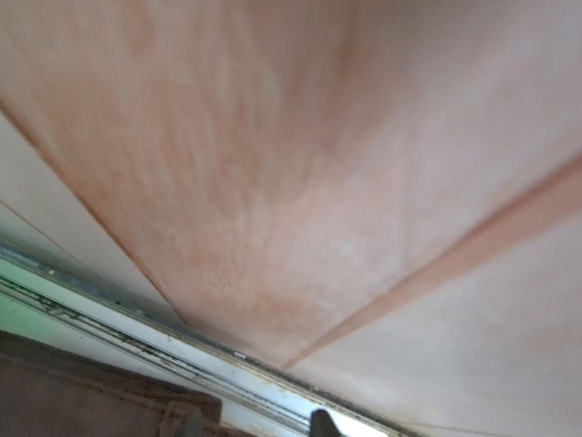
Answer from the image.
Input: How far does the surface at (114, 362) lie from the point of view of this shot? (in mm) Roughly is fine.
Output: 200 mm
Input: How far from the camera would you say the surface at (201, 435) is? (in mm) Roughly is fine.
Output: 88 mm
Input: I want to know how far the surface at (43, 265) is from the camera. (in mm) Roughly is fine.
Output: 215 mm
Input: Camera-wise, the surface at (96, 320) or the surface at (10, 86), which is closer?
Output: The surface at (10, 86)
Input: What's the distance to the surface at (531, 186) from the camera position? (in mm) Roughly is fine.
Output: 34 mm
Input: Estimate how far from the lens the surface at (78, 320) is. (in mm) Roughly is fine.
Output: 208 mm
